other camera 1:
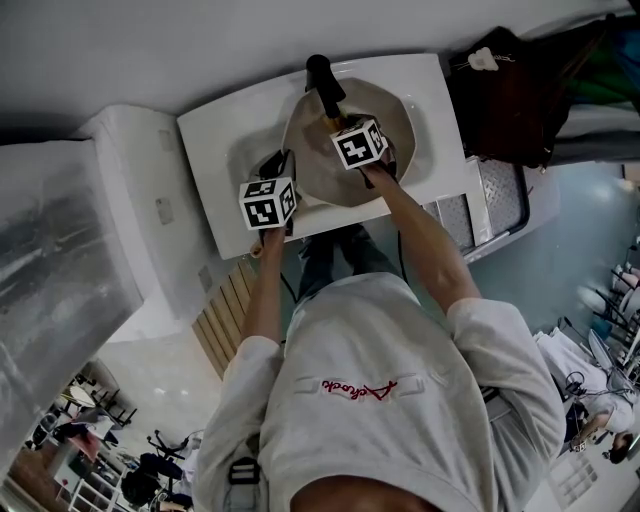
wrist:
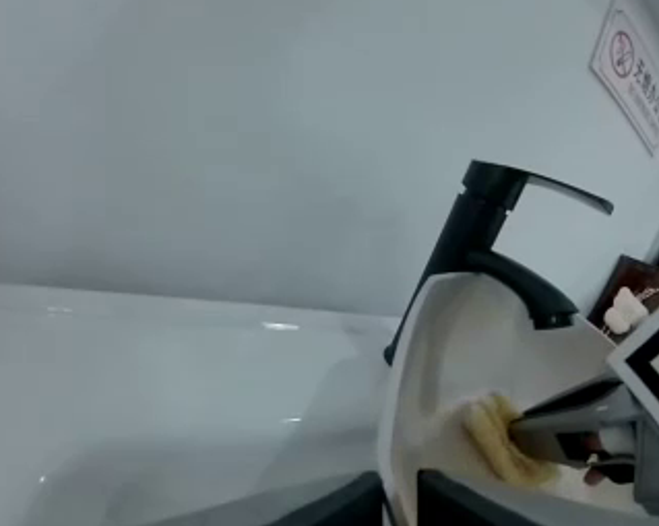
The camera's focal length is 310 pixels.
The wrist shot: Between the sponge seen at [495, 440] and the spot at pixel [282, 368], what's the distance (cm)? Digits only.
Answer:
16.7
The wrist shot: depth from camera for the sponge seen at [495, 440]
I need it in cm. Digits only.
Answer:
18.0
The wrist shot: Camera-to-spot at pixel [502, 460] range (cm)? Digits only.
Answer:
17.1
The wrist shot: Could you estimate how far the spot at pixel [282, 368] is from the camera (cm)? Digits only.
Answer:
22.2
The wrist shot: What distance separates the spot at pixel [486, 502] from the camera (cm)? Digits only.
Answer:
5.8
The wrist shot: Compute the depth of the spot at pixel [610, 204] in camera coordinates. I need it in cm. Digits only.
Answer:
13.7
